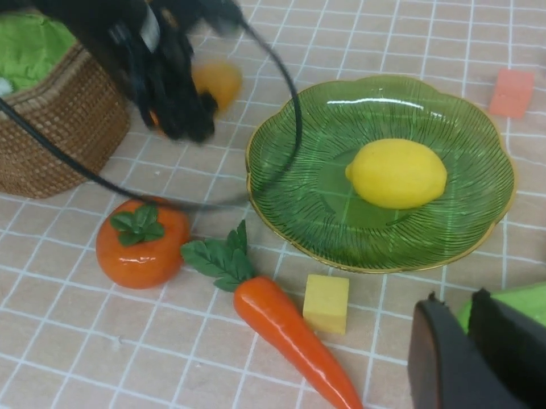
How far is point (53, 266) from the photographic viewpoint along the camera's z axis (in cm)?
49.6

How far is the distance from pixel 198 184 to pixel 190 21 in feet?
0.643

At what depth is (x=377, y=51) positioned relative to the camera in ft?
2.198

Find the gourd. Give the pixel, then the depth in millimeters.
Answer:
(534,307), 388 millimeters

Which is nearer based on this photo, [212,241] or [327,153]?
[212,241]

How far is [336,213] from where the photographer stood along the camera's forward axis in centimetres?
51.1

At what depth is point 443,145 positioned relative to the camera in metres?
0.547

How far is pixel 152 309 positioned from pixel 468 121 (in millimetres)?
362

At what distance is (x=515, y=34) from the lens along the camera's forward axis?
2.180ft

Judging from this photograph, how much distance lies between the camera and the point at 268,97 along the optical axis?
0.631m

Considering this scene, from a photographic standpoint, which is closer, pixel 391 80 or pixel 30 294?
pixel 30 294

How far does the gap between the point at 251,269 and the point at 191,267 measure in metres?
0.069

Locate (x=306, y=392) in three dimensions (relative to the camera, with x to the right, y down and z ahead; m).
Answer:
(0.026, 0.148, 0.405)

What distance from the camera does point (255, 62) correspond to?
2.219ft

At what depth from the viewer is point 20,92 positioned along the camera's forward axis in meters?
0.462

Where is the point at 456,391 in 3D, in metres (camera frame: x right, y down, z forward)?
(0.028, 0.029, 0.081)

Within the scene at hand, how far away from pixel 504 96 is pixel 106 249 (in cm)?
43.6
